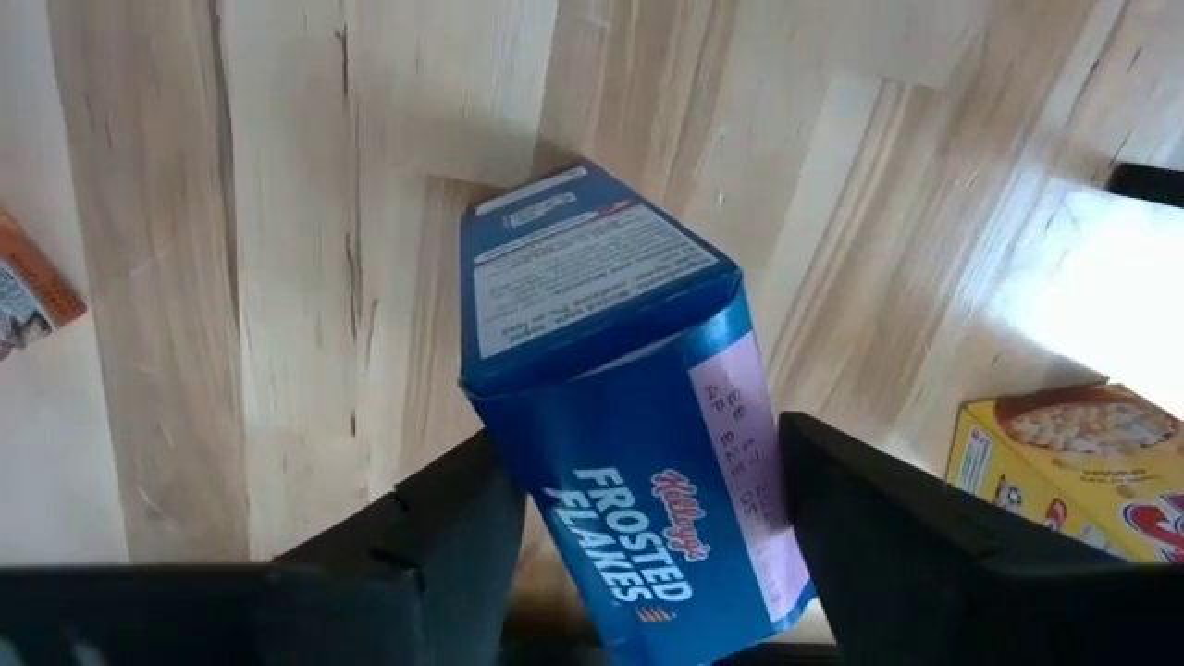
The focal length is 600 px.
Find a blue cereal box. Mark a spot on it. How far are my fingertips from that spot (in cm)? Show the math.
Where the fingertips would meet: at (662, 435), depth: about 10.9 cm
Blue cereal box: at (615, 376), depth: about 8.0 cm
Ahead = object depth - fingertip depth = 8.0 - 10.9 = -2.9 cm
Right of the fingertips: about -0.9 cm
Down from the fingertips: about -1.3 cm
Total distance = sqrt(ahead^2 + right^2 + down^2) = sqrt((-2.9)^2 + (-0.9)^2 + (-1.3)^2) = 3.3 cm
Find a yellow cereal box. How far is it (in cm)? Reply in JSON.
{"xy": [1066, 454], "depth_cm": 22.1}
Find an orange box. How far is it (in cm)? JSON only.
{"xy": [43, 306], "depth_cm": 17.8}
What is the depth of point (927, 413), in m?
0.26
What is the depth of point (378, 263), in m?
0.20
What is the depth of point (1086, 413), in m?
0.24
